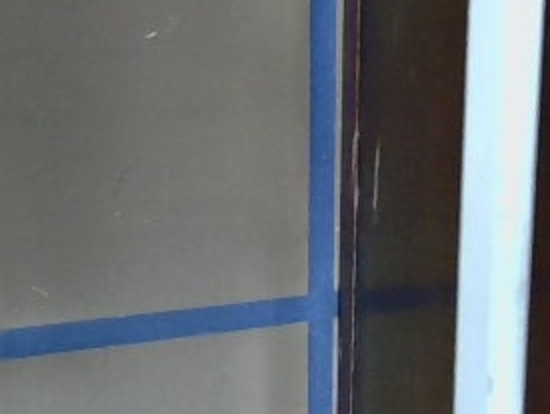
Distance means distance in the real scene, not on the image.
Q: What distance is there between the spot at (141,243) and the spot at (279,389)?
A: It comes to 7.6 centimeters.
Q: Next: the spot at (519,95) or the spot at (361,317), which is closer to the camera?
A: Looks like the spot at (519,95).
Q: Can you tell how far the spot at (477,163) is from the camera?
A: Close to 16.6 centimeters.
Q: How much distance separates the camera from the spot at (279,389)?
A: 34.7 centimeters, roughly.
Q: Camera-to-spot at (321,413) range?
A: That's 35.2 centimeters.
